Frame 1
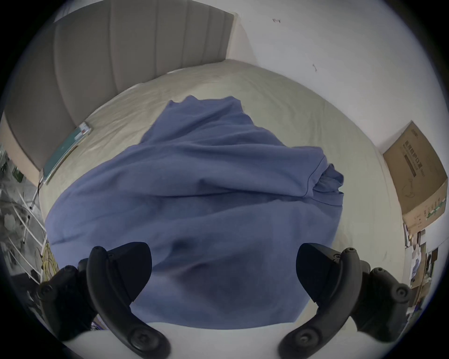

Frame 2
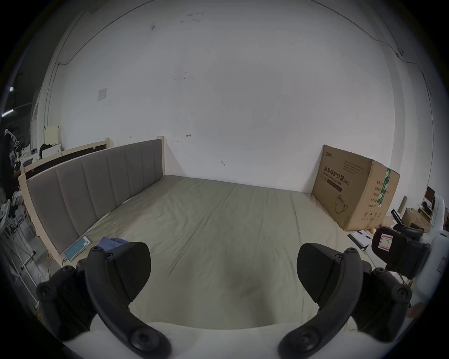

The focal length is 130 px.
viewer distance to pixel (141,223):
561 millimeters
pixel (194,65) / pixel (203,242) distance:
1339 millimeters
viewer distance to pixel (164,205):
746 millimeters
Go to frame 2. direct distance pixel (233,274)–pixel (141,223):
492 millimeters
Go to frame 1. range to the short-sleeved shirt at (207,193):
157 millimeters
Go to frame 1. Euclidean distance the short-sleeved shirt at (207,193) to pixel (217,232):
48 millimeters
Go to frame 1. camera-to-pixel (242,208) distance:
152 millimeters
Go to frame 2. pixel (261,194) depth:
1020 millimeters
